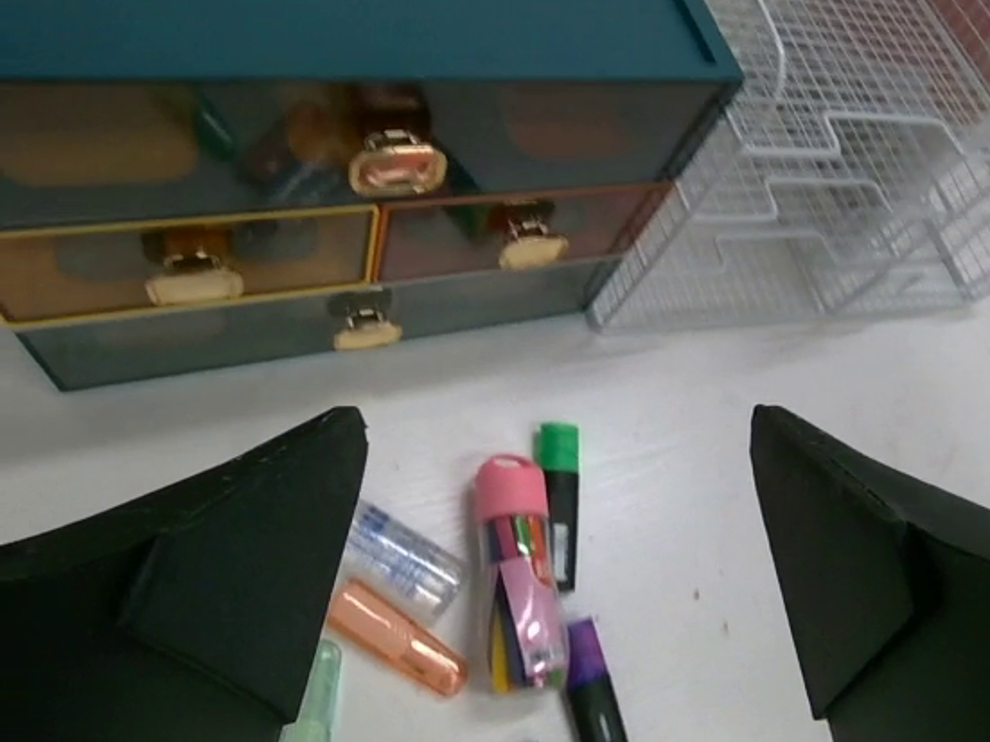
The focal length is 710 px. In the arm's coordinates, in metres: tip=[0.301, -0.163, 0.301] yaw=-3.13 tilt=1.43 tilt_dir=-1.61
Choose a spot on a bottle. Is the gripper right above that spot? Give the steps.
Bottle: pixel (525, 631)
Spot straight below the gripper: (404, 625)
Gap right in the image: about 0.059 m
Gap up in the image: about -0.005 m
Image right, in the arm's axes = (cos(yaw), sin(yaw)) = (cos(-3.13), sin(-3.13)) = (-1.000, -0.012)
Image up, in the arm's axes = (-sin(yaw), cos(yaw)) = (0.012, -1.000)
Move = gap right * image right + gap up * image up = 0.059 * (-1.000, -0.012) + (-0.005) * (0.012, -1.000) = (-0.059, 0.004) m
New position = tip + move = (0.301, -0.163) + (-0.059, 0.004) = (0.242, -0.159) m
Length of the move = sqrt((-0.059)^2 + 0.004^2) = 0.059 m
Lined up (within 0.02 m)? 0.059 >= 0.02, so no
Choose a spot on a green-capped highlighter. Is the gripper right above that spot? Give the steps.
Green-capped highlighter: pixel (317, 719)
Spot straight below the gripper: (404, 625)
Gap right in the image: about -0.038 m
Gap up in the image: about -0.046 m
Image right, in the arm's axes = (cos(yaw), sin(yaw)) = (cos(-3.13), sin(-3.13)) = (-1.000, -0.012)
Image up, in the arm's axes = (-sin(yaw), cos(yaw)) = (0.012, -1.000)
Move = gap right * image right + gap up * image up = -0.038 * (-1.000, -0.012) + (-0.046) * (0.012, -1.000) = (0.037, 0.046) m
New position = tip + move = (0.301, -0.163) + (0.037, 0.046) = (0.338, -0.117) m
Length of the move = sqrt(0.037^2 + 0.046^2) = 0.059 m
Lined up (within 0.02 m)? 0.059 >= 0.02, so no
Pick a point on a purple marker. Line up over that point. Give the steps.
Purple marker: pixel (593, 703)
Spot straight below the gripper: (404, 625)
Gap right in the image: about 0.107 m
Gap up in the image: about -0.037 m
Image right, in the arm's axes = (cos(yaw), sin(yaw)) = (cos(-3.13), sin(-3.13)) = (-1.000, -0.012)
Image up, in the arm's axes = (-sin(yaw), cos(yaw)) = (0.012, -1.000)
Move = gap right * image right + gap up * image up = 0.107 * (-1.000, -0.012) + (-0.037) * (0.012, -1.000) = (-0.107, 0.036) m
New position = tip + move = (0.301, -0.163) + (-0.107, 0.036) = (0.194, -0.127) m
Length of the move = sqrt((-0.107)^2 + 0.036^2) = 0.113 m
Lined up to begin with (within 0.02 m)? 0.113 >= 0.02, so no
